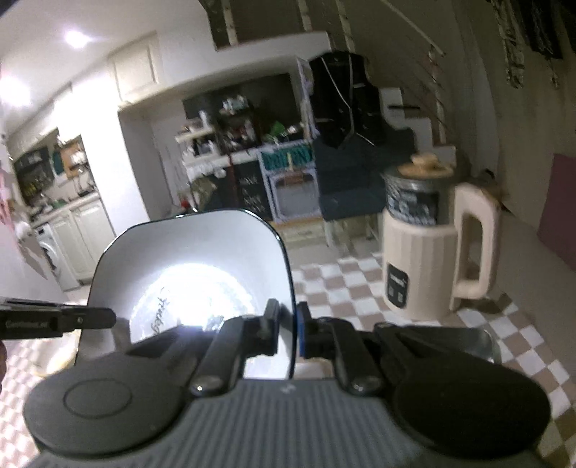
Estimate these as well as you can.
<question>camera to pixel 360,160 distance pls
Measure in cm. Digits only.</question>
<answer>180.5</answer>
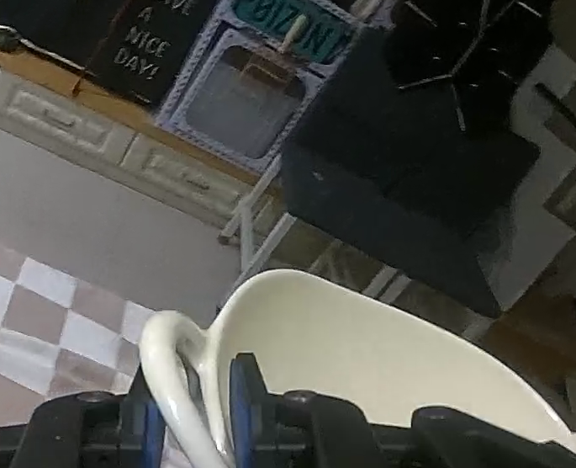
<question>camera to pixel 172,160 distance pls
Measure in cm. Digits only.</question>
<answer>196.6</answer>
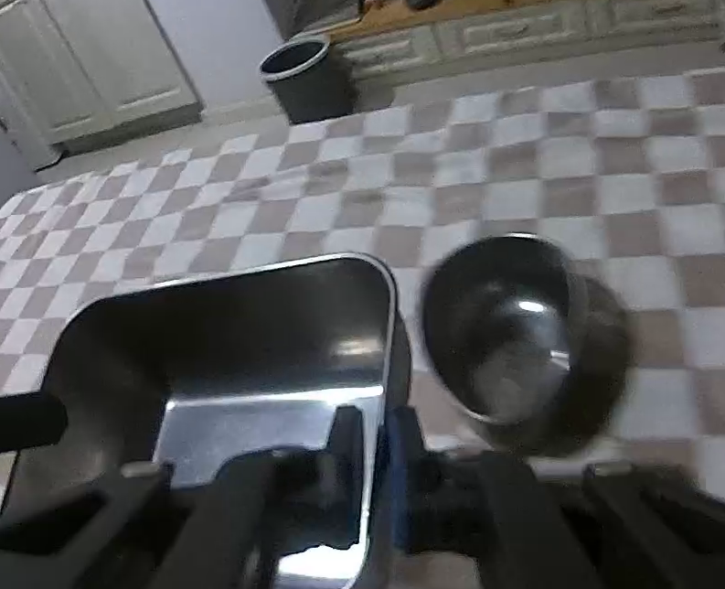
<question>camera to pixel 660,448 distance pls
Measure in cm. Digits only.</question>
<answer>28.3</answer>
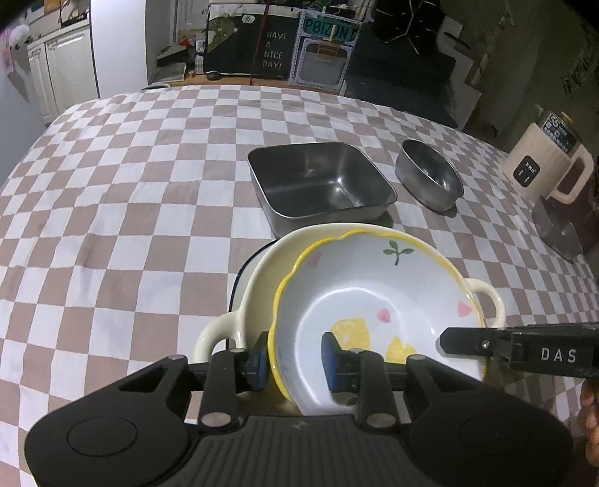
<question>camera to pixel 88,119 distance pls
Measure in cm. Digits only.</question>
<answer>33.3</answer>
